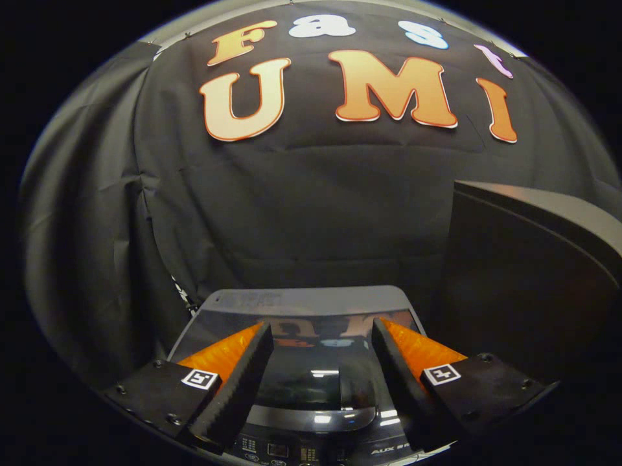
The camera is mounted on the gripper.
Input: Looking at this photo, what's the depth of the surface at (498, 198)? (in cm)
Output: ~14cm
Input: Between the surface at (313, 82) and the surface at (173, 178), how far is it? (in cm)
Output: ~59cm
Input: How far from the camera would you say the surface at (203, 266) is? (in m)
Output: ~0.76m
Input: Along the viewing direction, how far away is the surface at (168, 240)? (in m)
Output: ~0.66m
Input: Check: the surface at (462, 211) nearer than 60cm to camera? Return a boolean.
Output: true
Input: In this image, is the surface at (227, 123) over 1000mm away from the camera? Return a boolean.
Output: false
